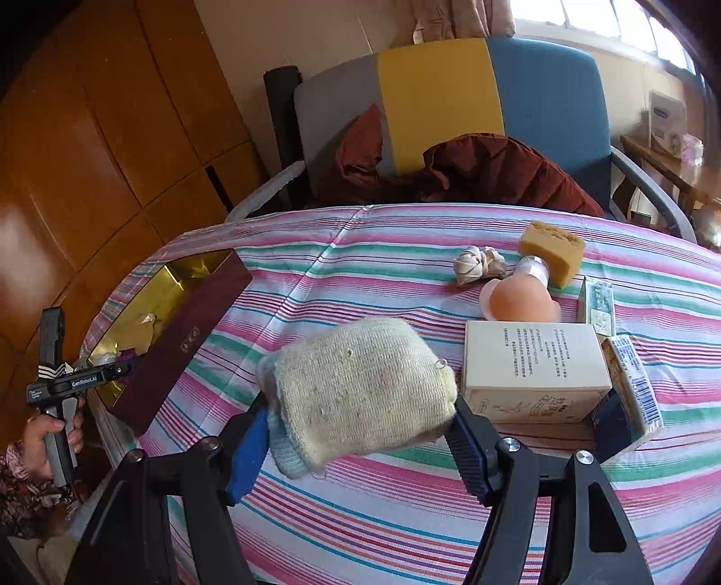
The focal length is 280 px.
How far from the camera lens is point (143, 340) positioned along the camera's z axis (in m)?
0.334

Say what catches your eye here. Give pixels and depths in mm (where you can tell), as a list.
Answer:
- brown sponge [551, 244]: 218 mm
- barcoded pack [631, 382]
- rolled beige sock [360, 386]: 90 mm
- cream carton [531, 363]: 135 mm
- dark red jacket [495, 175]: 440 mm
- striped tablecloth [360, 518]: 142 mm

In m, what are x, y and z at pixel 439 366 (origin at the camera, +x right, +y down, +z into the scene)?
(0.029, 0.018, 0.095)

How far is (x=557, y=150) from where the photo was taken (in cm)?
56.5

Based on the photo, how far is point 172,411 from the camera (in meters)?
0.245

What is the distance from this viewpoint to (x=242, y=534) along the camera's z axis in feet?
0.466

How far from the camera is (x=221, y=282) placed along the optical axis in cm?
32.9

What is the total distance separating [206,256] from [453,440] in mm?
445

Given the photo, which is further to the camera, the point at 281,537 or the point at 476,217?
the point at 476,217

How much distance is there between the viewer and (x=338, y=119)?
32.26 inches

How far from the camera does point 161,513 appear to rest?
51mm

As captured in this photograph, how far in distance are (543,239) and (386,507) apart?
0.273 m

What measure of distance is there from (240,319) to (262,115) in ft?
4.552

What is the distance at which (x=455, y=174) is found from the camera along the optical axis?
1.618 ft

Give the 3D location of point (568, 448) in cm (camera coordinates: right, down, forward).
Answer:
(14.4, 9.2, 13.2)

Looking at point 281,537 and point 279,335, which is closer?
point 281,537

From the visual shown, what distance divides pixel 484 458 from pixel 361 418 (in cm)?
4.2

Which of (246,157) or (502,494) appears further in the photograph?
(246,157)
